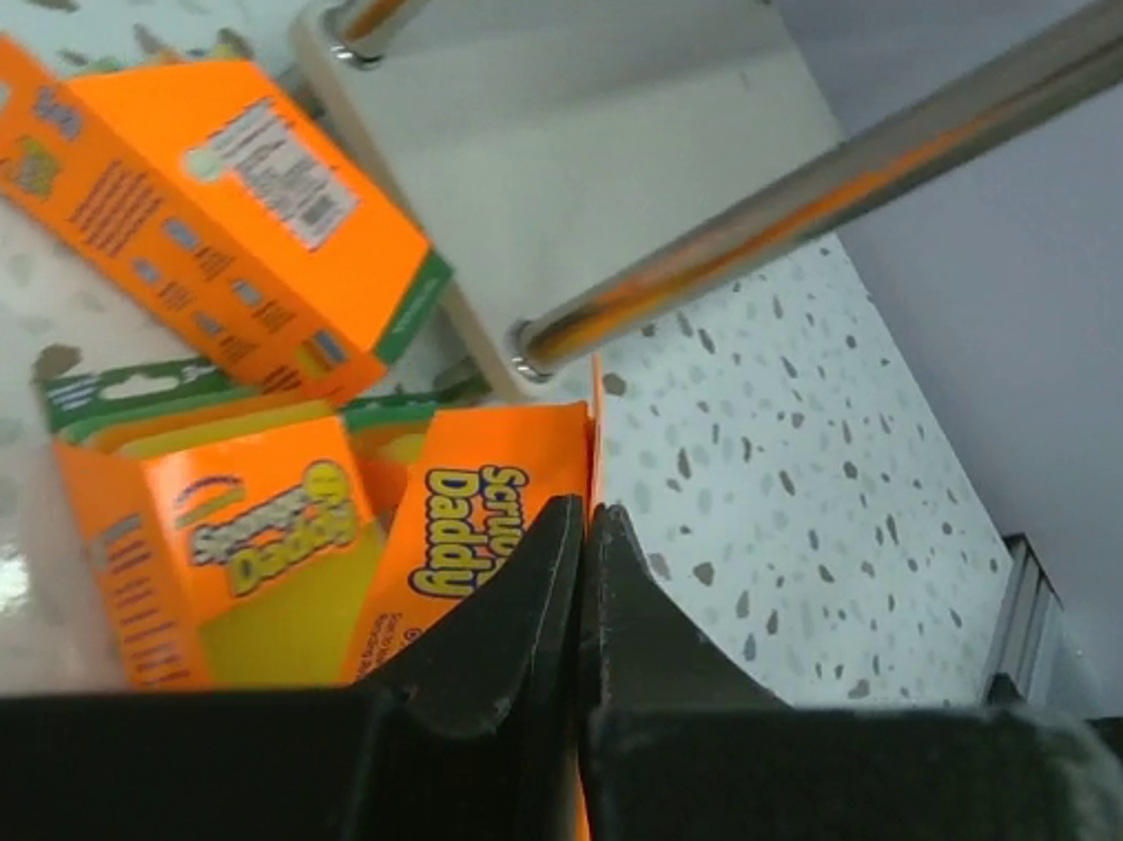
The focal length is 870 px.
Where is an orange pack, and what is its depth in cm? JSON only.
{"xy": [184, 175], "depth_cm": 28.8}
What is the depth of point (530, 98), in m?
0.455
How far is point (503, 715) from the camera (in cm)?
6.3
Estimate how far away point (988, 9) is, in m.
0.735
